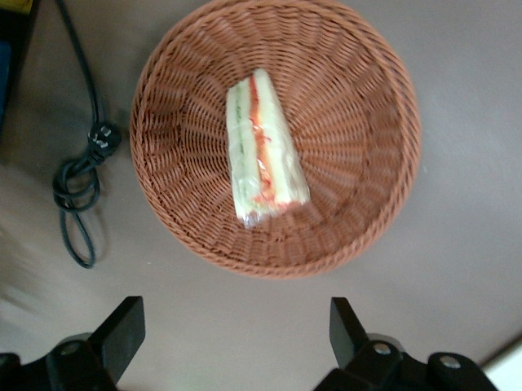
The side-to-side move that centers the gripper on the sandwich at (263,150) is 13 mm to the right.
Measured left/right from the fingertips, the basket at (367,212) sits 125 mm to the right.
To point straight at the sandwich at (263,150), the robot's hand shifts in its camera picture up.
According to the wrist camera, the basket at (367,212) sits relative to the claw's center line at 9 mm up.
